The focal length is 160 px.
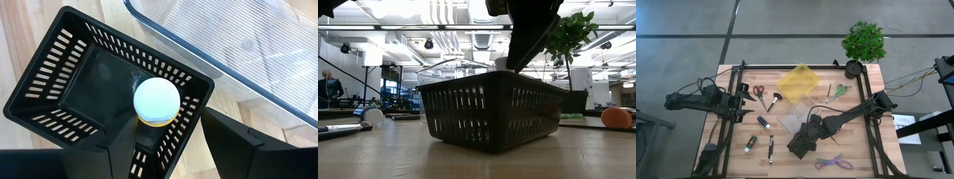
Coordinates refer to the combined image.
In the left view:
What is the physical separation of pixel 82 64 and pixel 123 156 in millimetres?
151

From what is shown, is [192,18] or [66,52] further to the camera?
[192,18]

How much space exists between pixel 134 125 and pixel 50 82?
0.124 m

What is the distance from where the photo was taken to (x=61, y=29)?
5.90 inches

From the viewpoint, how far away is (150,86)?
98 mm

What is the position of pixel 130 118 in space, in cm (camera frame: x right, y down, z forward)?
(-1.6, 1.6, 8.8)

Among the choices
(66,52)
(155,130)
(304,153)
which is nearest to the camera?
(304,153)

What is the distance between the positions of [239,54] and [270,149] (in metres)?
0.167

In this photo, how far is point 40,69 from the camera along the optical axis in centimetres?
15.5

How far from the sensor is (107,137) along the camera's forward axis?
0.067 m

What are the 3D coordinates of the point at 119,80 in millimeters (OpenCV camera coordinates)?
(-46, -9, 194)

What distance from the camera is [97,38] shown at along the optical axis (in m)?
0.176

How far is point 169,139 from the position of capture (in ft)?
0.552

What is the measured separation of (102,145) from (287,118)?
0.220 m

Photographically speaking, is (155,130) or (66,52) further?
(155,130)

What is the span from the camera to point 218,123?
8.4 cm

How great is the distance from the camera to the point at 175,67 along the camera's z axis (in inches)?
5.78
